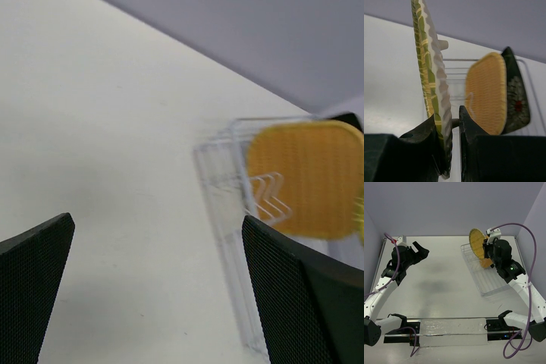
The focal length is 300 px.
> Is the rack near (229, 228) in front of the surface at (108, 306), as seen from the camera? Answer yes or no.
No.
> Which of the two, the surface at (344, 183) or the surface at (74, 130), is further from the camera?
The surface at (344, 183).
> Compute the depth of the orange plate near (310, 178) in camera coordinates. No need to be exact.
Roughly 0.51 m.
> Is the surface at (284, 52) less than 0.84 m from the camera? Answer yes or no.
Yes.
> What distance is the surface at (55, 112) from the camera at? No need to be exact.
Roughly 0.39 m.
> From where the camera stands, is the surface at (134, 142) or the surface at (176, 41) closer?
The surface at (134, 142).
